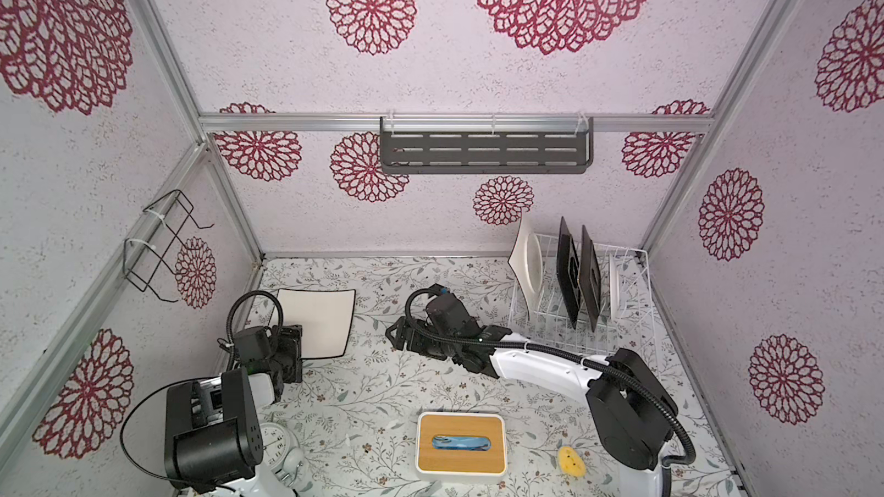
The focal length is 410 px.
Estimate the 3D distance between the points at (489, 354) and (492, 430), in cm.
26.5
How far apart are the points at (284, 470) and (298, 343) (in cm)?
25.5
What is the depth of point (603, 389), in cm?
49.9
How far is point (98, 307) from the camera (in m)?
0.643
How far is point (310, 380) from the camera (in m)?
0.975
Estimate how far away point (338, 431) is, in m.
0.900
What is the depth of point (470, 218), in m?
1.192
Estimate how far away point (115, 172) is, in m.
0.715
